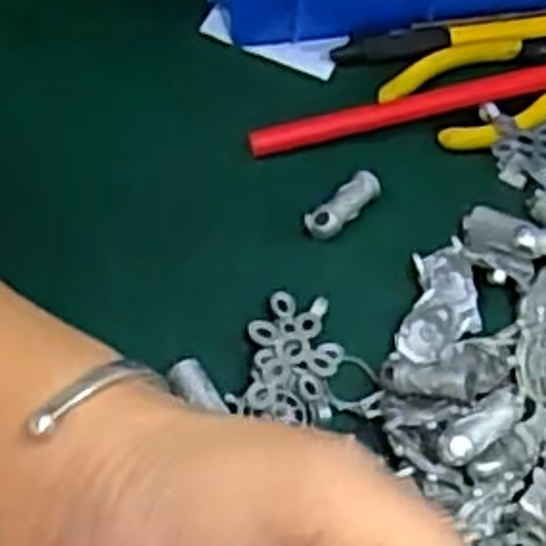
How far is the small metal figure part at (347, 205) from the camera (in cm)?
37.2
